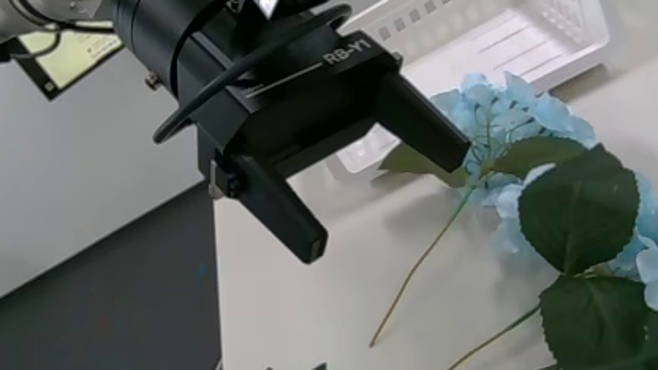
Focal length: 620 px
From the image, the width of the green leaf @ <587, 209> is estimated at 8.9cm.
